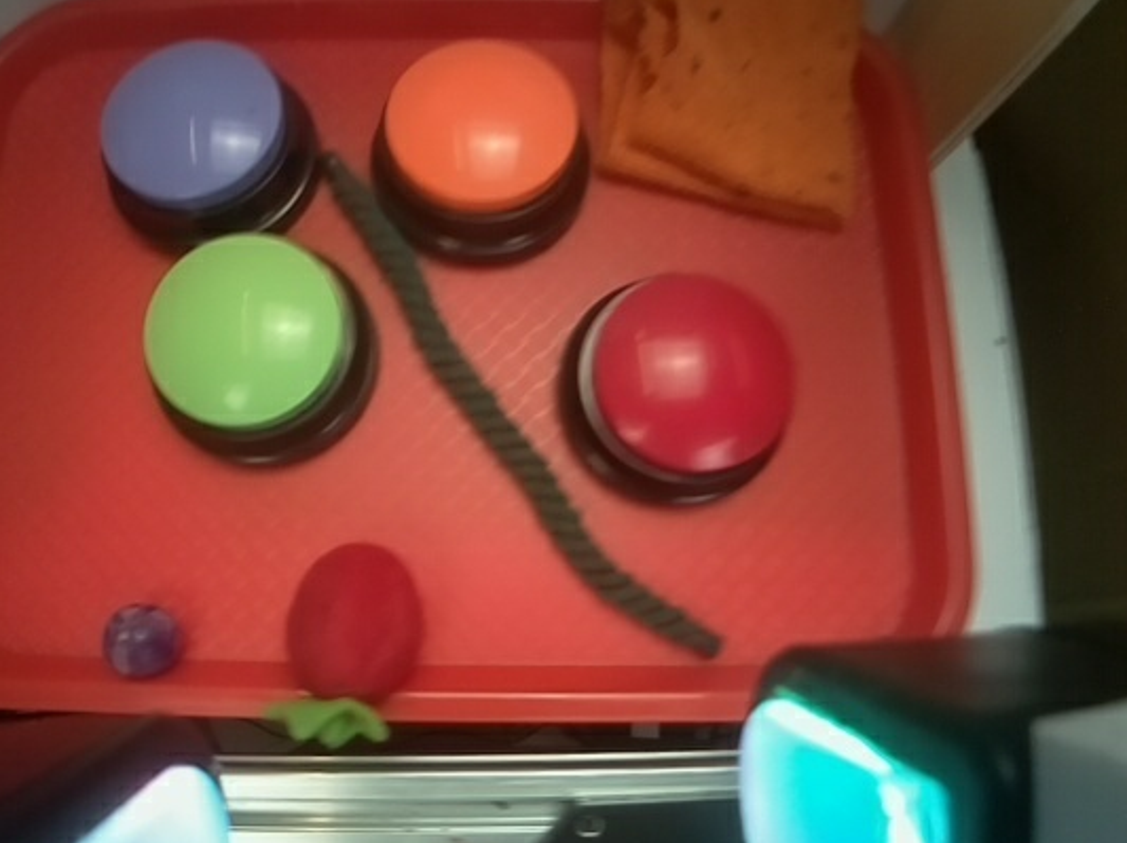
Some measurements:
Q1. Using depth, how far is the red plush strawberry at (354,622) from the purple button at (193,125)?
A1. 195mm

Q2. More than 10mm wide: is that true of the small dark purple ball? True or false?
A2. true

Q3. What's the range from the camera to the red plush strawberry?
A3. 223mm

